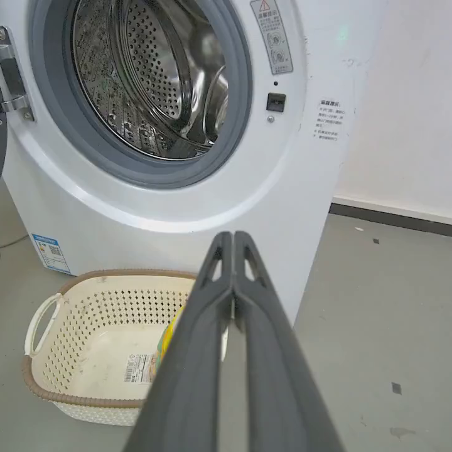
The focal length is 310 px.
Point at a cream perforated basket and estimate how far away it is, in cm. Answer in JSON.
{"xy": [118, 305], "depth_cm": 62.8}
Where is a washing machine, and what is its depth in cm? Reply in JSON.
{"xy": [154, 112], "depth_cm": 81.8}
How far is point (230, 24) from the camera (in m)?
0.351
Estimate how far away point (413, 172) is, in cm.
86.7
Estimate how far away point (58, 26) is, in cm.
43.1
